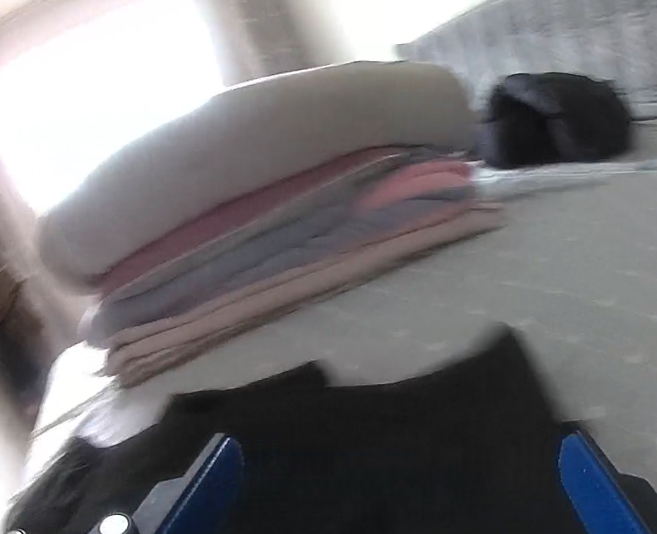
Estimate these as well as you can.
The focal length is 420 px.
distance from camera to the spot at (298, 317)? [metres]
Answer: ~0.736 metres
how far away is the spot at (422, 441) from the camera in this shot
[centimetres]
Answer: ~29.0 centimetres
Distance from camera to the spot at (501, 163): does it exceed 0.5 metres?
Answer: yep
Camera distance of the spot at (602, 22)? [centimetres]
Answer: ~116.1 centimetres
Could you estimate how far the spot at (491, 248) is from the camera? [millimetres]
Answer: ~663 millimetres
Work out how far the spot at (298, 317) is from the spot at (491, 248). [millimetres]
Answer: ~353 millimetres
